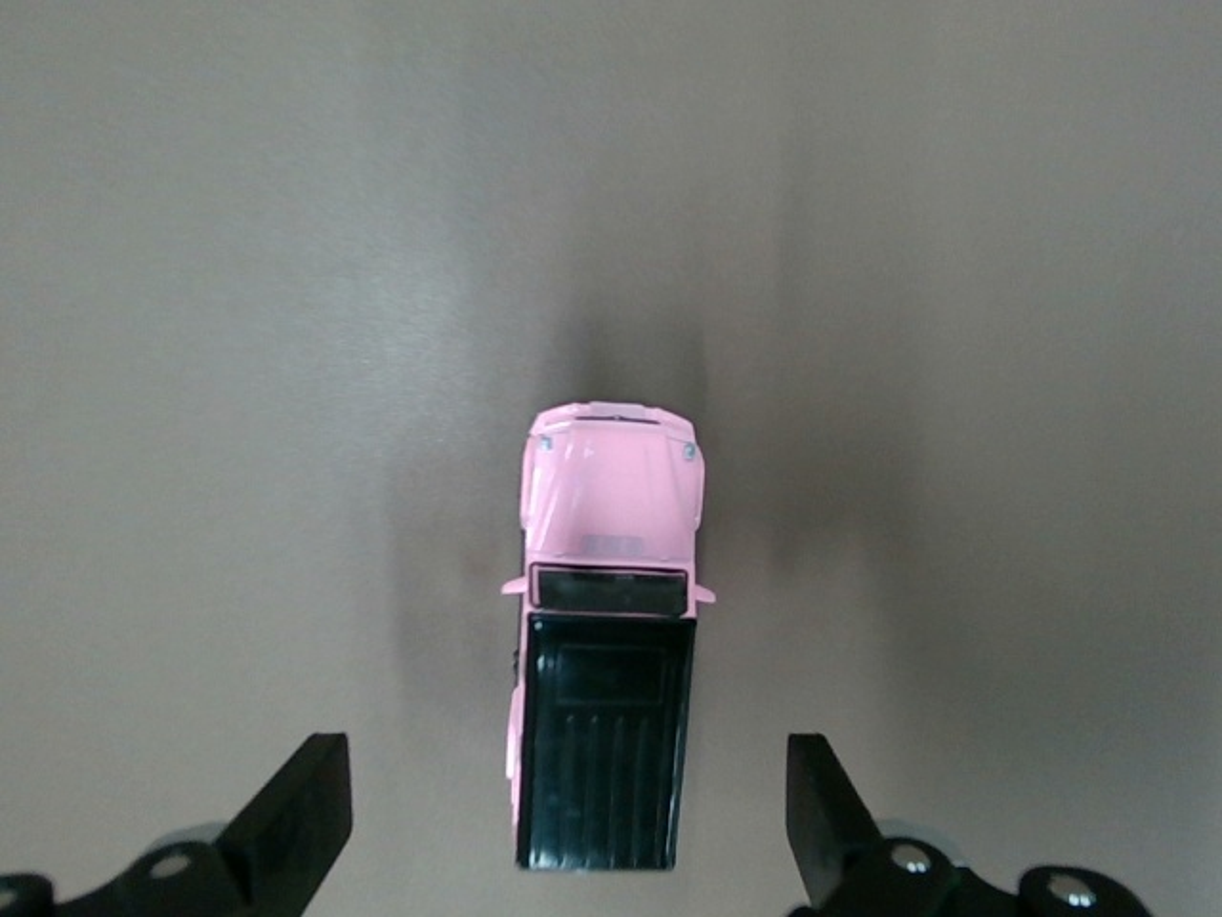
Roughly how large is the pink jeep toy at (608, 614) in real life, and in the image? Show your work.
Physical size ≈ 12.0 cm
Edges: (608, 404), (608, 868)
Size in the image = 868 − 404 = 464 px
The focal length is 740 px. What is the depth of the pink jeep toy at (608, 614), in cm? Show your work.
Distance = focal length × physical size ÷ size in the image = 740 × 12.0 ÷ 464 = 19.1 cm
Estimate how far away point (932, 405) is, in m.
0.234
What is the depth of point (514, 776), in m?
0.197
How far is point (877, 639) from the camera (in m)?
0.244
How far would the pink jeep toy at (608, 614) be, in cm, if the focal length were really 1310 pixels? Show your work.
Distance = focal length × physical size ÷ size in the image = 1310 × 12.0 ÷ 464 = 33.9 cm
